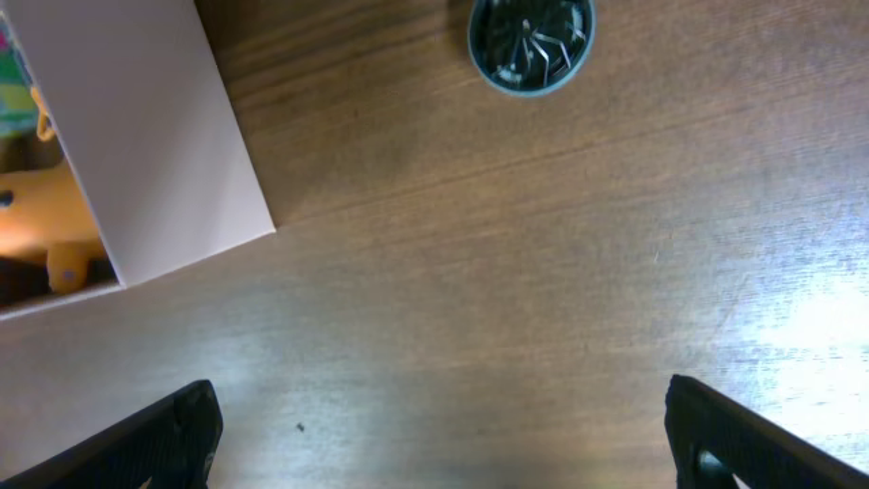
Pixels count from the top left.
Tool tip moves 10 centimeters along its heading. Still short of the yellow toy seen at (49, 235) afterwards? (Y/N)
Y
how much to nudge the hand left or right for the yellow toy seen at (49, 235)
Give it in centimetres.
21.1 centimeters to the left.
